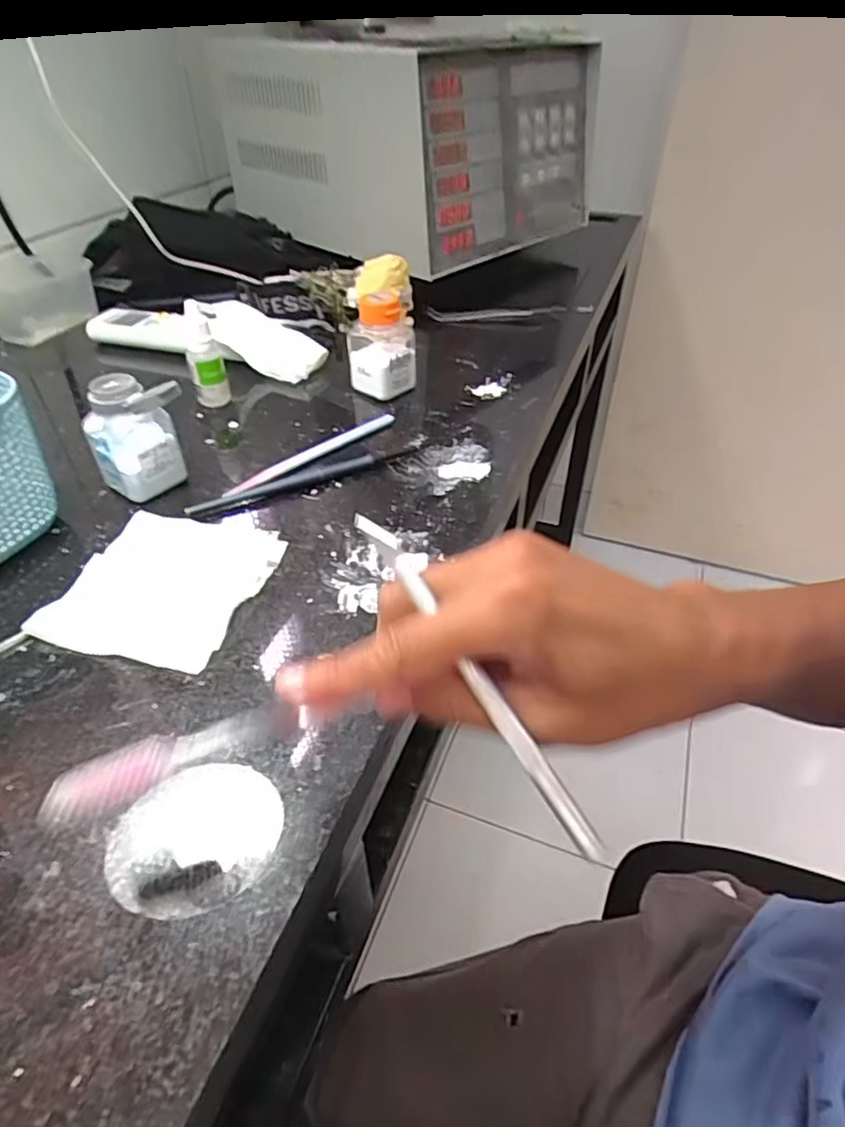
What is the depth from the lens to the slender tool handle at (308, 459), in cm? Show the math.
Opposite edges: (223, 497), (394, 416)
Physical size across the view ≈ 13.1 cm
Apparent size = sqrt((394 - 223)^2 + (497 - 416)^2) = 189 px
Focal length ≈ 610 px
Distance = focal length * physical size / apparent size = 610 * 13.1 / 189 = 42.3 cm
